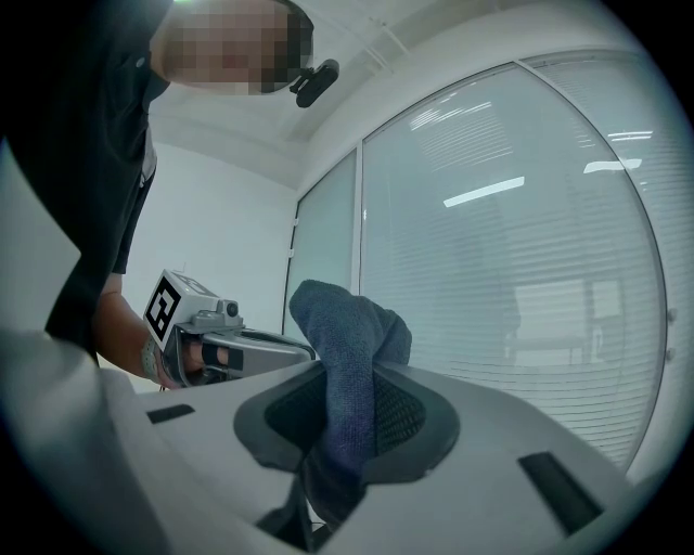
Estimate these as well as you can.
(1) Need the farther of point 479,346 and point 431,347 from the camera.
Solution: point 431,347
(2) How far is point 325,248 from where the picture was taken?
Solution: about 1035 mm
(3) I want to know how far point 431,347 is from point 316,217.
Solution: about 1153 mm
(4) Farther one, point 473,292 or point 378,152?
Solution: point 378,152
(5) How far is point 316,217 from me, looking through this camera?
Solution: about 1232 mm
